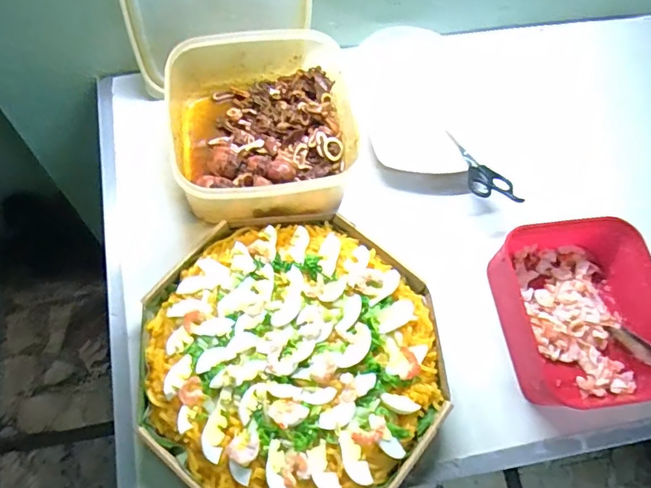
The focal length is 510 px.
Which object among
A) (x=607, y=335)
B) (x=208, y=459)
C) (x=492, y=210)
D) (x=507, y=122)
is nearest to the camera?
(x=208, y=459)

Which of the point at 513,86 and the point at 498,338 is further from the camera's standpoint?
the point at 513,86

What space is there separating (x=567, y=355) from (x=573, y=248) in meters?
0.129

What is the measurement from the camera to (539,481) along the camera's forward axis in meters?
1.203

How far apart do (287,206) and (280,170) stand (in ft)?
0.157

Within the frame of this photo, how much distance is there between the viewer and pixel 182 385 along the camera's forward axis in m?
0.474

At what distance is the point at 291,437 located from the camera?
47.6 centimetres

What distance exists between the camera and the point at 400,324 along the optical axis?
539mm

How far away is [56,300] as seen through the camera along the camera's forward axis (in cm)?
125.9

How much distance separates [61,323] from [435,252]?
1.009m

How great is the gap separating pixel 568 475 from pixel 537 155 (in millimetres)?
848

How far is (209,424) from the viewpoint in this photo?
47.3cm

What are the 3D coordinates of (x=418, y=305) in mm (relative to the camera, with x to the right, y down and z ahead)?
(99, 66, 556)

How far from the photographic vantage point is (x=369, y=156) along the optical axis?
649mm

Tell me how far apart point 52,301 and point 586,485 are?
52.99 inches

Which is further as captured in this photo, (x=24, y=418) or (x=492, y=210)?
(x=24, y=418)

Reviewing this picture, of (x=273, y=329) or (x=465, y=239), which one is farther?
(x=465, y=239)

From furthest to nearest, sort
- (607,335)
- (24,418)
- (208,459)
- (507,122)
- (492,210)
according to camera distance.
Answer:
(24,418) > (507,122) > (492,210) > (607,335) > (208,459)

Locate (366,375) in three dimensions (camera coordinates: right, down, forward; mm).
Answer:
(40, 130, 508)

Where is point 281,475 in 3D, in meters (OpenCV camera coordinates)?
(-0.041, 0.211, 0.460)

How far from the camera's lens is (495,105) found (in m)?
0.738

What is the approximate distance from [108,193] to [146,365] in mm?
230

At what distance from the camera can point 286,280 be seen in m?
0.539
